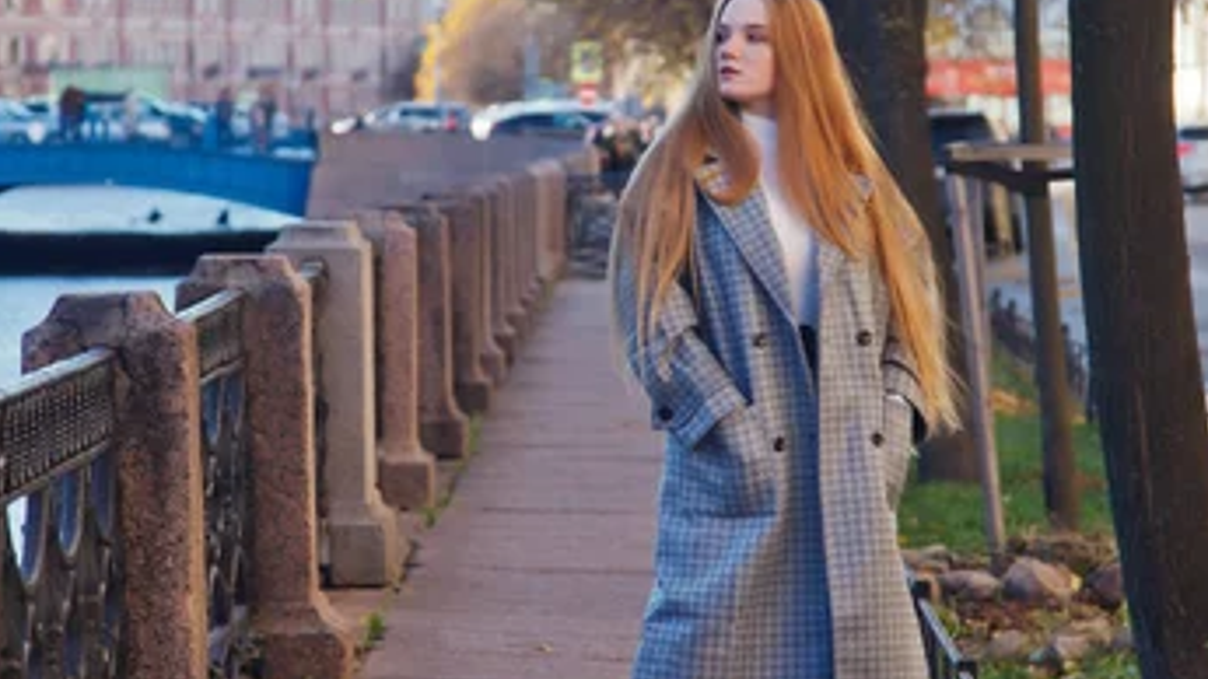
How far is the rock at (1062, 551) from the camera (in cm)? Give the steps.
Endpoints: (1009, 545), (1115, 558)
Physical size ≈ 39.7 cm
Size in pixels = √((1115 − 1009)² + (558 − 545)²) = 107 px
Focal length ≈ 3370 px
Distance = focal length × physical size / size in pixels = 3370 × 39.7 / 107 = 1250.4 cm
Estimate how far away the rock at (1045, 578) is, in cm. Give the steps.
Endpoints: (1003, 574), (1078, 594)
Physical size ≈ 25.8 cm
Size in pixels = √((1078 − 1003)² + (594 − 574)²) = 78 px
Distance = focal length × physical size / size in pixels = 3370 × 25.8 / 78 = 1114.7 cm
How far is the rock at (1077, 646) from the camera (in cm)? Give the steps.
Endpoints: (1031, 667), (1110, 621)
Physical size ≈ 27.0 cm
Size in pixels = √((1110 − 1031)² + (667 − 621)²) = 91 px
Distance = focal length × physical size / size in pixels = 3370 × 27.0 / 91 = 999.9 cm
